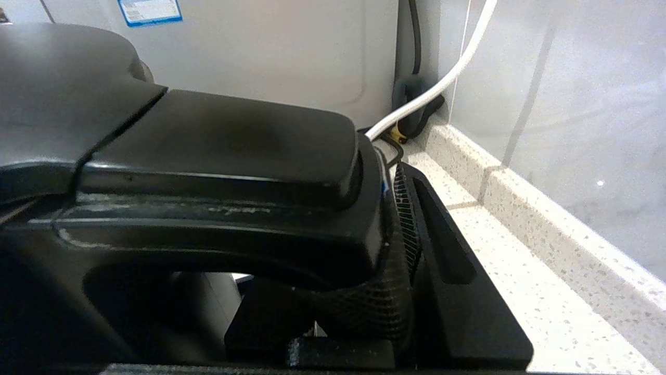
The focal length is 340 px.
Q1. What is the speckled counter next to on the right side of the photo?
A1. The speckled counter is next to a shiny grey wall.

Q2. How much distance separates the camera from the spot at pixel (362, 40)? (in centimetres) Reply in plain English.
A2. It's about 36.1 cm away.

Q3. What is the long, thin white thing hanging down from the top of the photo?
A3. A white cable

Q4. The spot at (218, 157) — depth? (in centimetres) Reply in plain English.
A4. I'd estimate 5.6 cm.

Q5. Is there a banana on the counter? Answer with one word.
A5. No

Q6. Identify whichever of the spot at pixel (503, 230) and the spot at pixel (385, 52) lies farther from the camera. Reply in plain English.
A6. Farther: the spot at pixel (385, 52)

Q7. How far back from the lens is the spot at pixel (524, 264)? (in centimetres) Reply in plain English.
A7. Its depth is about 28.8 cm.

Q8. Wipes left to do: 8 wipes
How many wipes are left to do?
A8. 8 wipes

